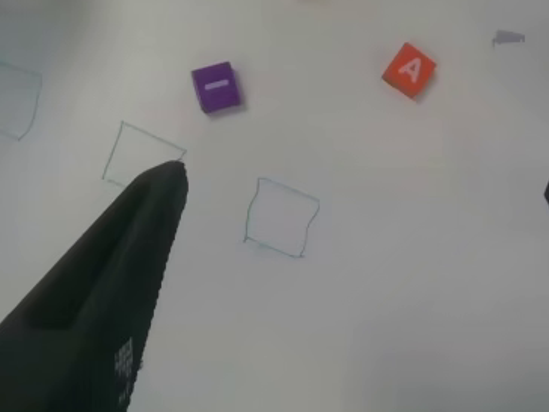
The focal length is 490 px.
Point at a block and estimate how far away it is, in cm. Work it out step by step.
Location: (410, 70)
Edge pixels: (398, 88), (422, 53)
Size in pixels = √((422 − 398)² + (88 − 53)²) = 42 px
Actual size ≈ 3.2 cm
Distance = focal length × actual size ÷ size in pixels = 490 × 3.2 ÷ 42 = 37.3 cm
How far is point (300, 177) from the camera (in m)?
0.379
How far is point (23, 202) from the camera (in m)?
0.359
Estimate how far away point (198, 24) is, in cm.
37.6
